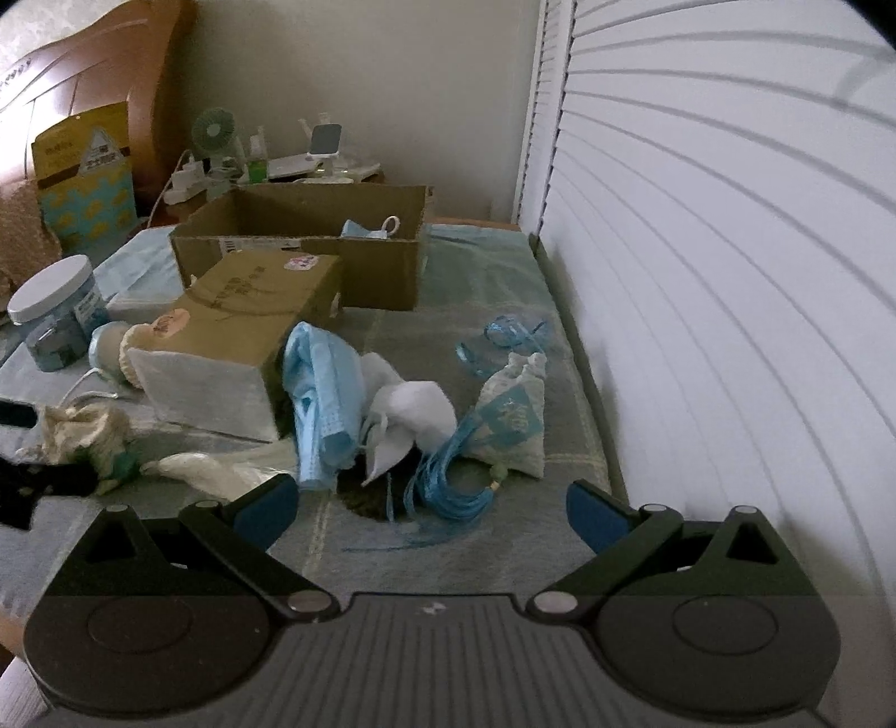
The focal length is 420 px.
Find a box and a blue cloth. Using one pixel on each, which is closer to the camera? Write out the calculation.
Box: at (256, 215), depth ≈ 40.9 cm
Blue cloth: at (322, 370), depth ≈ 19.4 cm
Depths: 19.4 < 40.9
Answer: blue cloth
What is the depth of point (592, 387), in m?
0.292
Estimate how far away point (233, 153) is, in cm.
76.0
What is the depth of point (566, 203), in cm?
39.6
